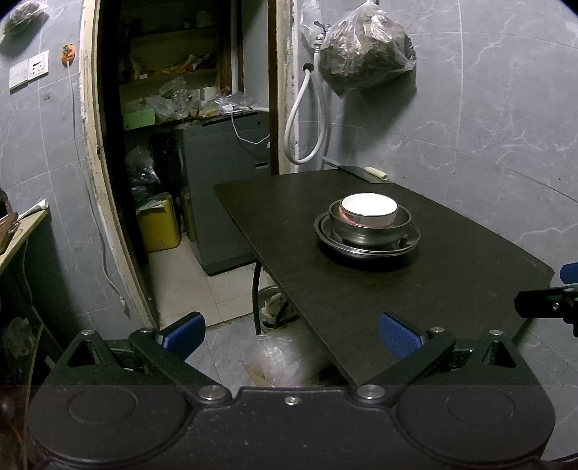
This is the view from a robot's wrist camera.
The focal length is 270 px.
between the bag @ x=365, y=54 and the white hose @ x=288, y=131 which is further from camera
the white hose
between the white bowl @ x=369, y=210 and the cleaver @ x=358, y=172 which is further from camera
the cleaver
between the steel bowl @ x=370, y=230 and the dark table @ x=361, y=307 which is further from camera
the steel bowl
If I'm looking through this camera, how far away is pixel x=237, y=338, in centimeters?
about 119.9 centimeters
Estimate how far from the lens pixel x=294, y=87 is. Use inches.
about 35.6 inches
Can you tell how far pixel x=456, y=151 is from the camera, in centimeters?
about 52.3 centimeters
